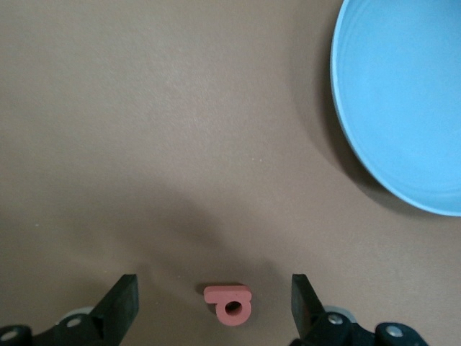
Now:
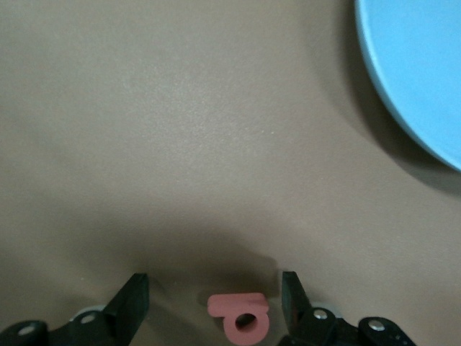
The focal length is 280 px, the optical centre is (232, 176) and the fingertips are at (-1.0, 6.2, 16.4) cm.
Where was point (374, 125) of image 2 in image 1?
[342, 156]
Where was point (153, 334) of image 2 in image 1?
[154, 309]
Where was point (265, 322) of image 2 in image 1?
[248, 308]
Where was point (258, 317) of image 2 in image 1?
[243, 304]
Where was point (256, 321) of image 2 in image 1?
[241, 307]
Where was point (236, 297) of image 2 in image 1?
[226, 288]
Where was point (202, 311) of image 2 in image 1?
[198, 297]
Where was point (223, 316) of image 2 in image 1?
[216, 302]
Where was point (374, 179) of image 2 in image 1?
[340, 199]
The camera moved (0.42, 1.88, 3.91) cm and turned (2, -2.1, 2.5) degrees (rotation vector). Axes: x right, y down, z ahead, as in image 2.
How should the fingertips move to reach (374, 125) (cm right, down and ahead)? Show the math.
Match in image 1: (342, 156)
Lens distortion: small
With the camera's turn undone = (342, 156) rotated by (-2, 2.1, -2.5) degrees = (353, 161)
Shift in y = 161 - 125 = 36 px
Pixels from centre = 161 - 176 = -15 px
Depth = (focal length · move down - pixels from centre · move ahead) / shift = (280 · 1.88 - (-15) · 3.91) / 36 = (526.4 - (-58.65)) / 36 = 585.05 / 36 = 16.3 cm
Right of the camera = (x - centre x) · depth / focal length = (374 - 232) · 16.3 / 280 = 8.3 cm
Down from the camera = (y - centre y) · depth / focal length = (125 - 176) · 16.3 / 280 = -3.0 cm
From the fingertips = (right, down, depth) - fingertips = (8.3, -3.0, 16.3) - (-1.0, 6.2, 16.4) = (9.3, -9.2, -0.1) cm
Between the fingers? no
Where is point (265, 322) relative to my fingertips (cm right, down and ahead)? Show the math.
Match in image 1: (248, 308)
Lens distortion: small
With the camera's turn undone = (248, 308) rotated by (-2, 2.1, -2.5) degrees = (265, 320)
Shift in y = 320 - 322 = -2 px, too small to triangulate
Depth by eye ≈ 14.5 cm
Right of the camera = (x - centre x) · depth / focal length = (265 - 232) · 14.5 / 280 = 1.7 cm
Down from the camera = (y - centre y) · depth / focal length = (322 - 176) · 14.5 / 280 = 7.6 cm
From the fingertips = (right, down, depth) - fingertips = (1.7, 7.6, 14.5) - (-1.0, 6.2, 16.4) = (2.7, 1.4, -1.9) cm
Between the fingers? maybe
